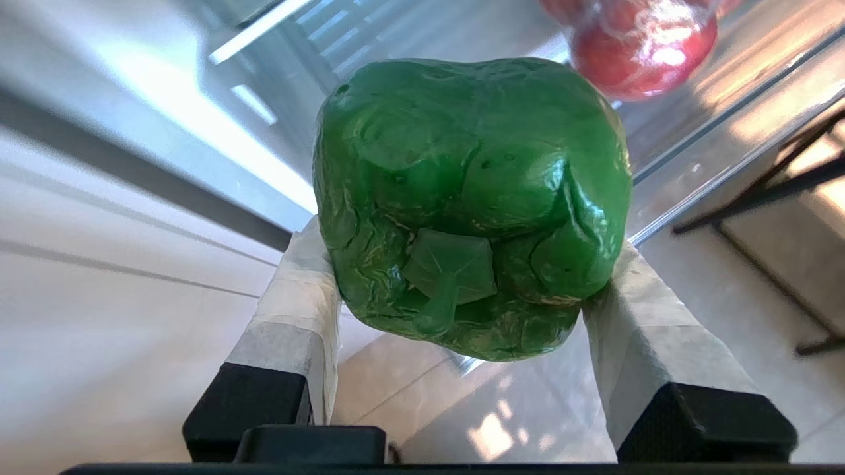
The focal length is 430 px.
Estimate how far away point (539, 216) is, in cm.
8.0
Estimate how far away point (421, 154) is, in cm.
7.9
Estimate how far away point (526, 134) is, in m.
0.078
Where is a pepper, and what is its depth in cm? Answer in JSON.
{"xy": [472, 198], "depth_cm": 8.1}
